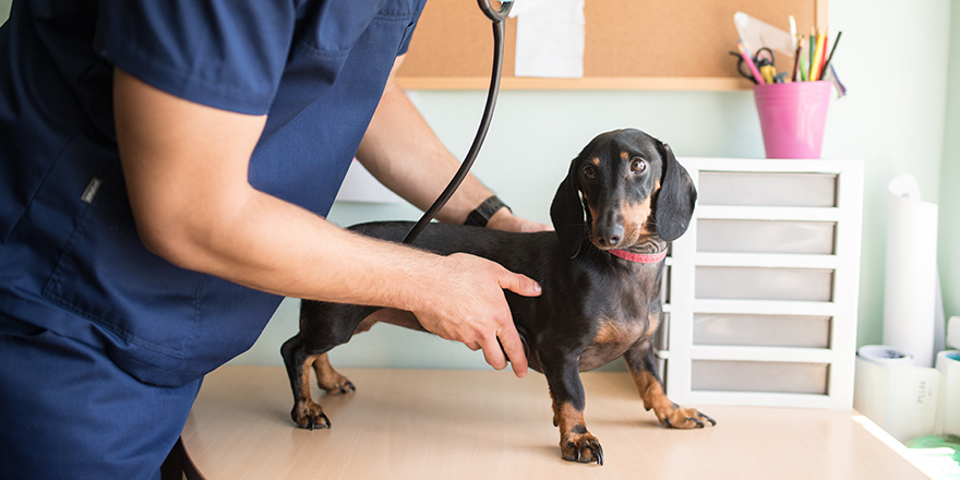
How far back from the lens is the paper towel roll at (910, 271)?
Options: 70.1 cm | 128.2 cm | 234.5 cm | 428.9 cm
128.2 cm
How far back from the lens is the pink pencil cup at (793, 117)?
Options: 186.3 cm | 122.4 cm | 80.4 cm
122.4 cm
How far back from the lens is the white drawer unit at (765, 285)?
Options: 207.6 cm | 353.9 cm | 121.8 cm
121.8 cm
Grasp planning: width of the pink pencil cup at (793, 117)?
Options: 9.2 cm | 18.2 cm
9.2 cm
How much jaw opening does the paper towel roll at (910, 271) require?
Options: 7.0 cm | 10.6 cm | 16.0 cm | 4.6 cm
7.0 cm
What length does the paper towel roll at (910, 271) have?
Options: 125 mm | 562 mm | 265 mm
265 mm
